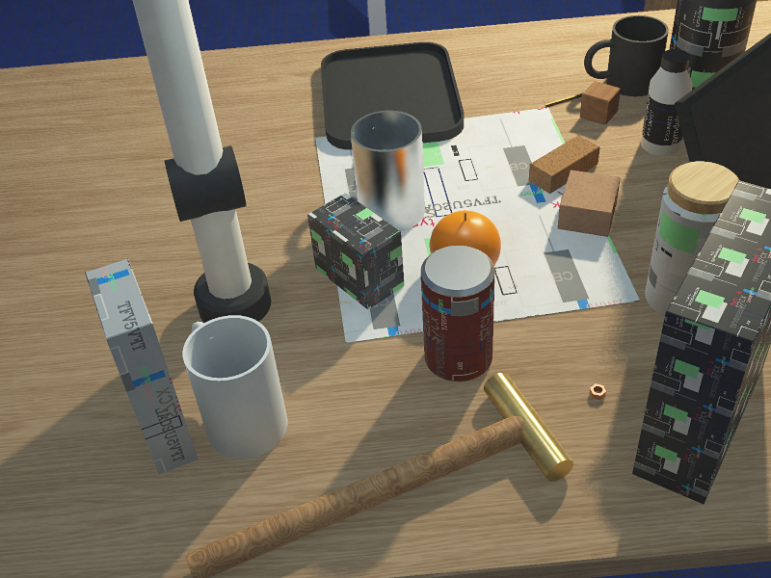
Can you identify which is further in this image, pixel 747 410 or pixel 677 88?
pixel 677 88

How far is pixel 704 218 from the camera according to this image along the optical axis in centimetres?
84.7

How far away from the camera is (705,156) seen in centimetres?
91.4

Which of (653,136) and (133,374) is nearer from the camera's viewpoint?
(133,374)

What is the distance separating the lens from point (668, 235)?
0.880m

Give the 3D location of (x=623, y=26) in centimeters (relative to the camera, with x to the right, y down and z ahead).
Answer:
(30.8, -34.1, 123.0)

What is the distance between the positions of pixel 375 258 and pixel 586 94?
410mm

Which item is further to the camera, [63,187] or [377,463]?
[63,187]

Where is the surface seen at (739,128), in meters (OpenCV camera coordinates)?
(0.352, -0.159, 0.942)

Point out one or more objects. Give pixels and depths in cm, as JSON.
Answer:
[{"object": "can", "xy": [458, 312], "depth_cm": 83.4}]

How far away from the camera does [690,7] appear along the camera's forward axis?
1.092 m

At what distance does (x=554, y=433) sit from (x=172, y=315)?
0.413 m

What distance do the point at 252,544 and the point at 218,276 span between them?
11.10 inches

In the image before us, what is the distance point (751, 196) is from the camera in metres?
0.764

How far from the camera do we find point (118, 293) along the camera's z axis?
759mm

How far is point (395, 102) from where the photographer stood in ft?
4.094

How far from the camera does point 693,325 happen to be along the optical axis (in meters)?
0.673

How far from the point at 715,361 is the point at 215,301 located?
1.615 ft
